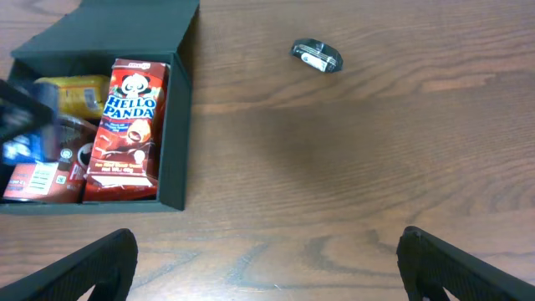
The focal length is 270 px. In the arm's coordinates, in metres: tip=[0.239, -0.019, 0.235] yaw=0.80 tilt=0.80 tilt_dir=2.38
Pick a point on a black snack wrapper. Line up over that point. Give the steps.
Black snack wrapper: pixel (316, 53)
Where the gripper would land: (266, 253)
Offset right in the image ≈ 0.070 m
Offset up in the image ≈ 0.271 m
Image right, in the arm's axes = (cos(yaw), sin(yaw)) = (cos(0.80), sin(0.80)) = (0.697, 0.717)
Image up, in the arm's axes = (-sin(yaw), cos(yaw)) = (-0.717, 0.697)
Move = offset right · image right + offset up · image up = 0.070 · (0.697, 0.717) + 0.271 · (-0.717, 0.697) = (-0.146, 0.239) m
New position = tip + move = (0.239, -0.019) + (-0.146, 0.239) = (0.093, 0.220) m
Distance to move = √((-0.146)² + 0.239²) = 0.280 m
Lined up to begin with (within 0.02 m)? 0.280 ≥ 0.02, so no
